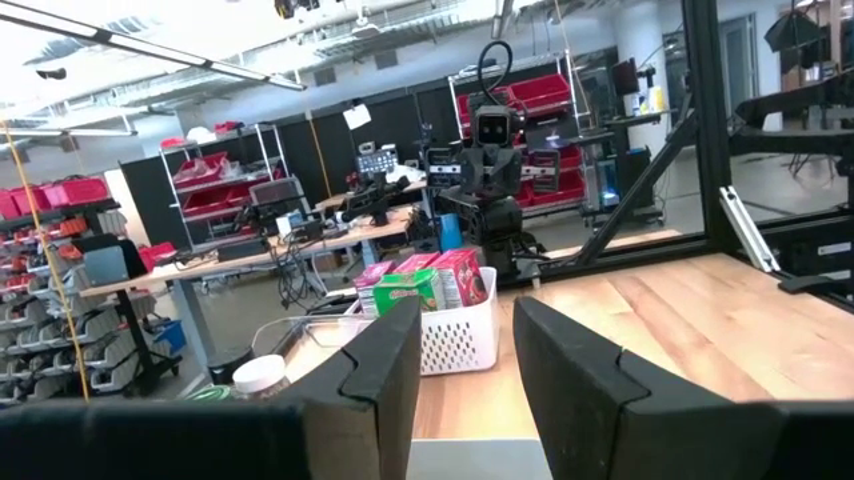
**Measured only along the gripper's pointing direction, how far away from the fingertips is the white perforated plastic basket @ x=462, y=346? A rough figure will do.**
338 mm

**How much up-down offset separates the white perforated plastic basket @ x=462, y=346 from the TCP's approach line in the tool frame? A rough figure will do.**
229 mm down

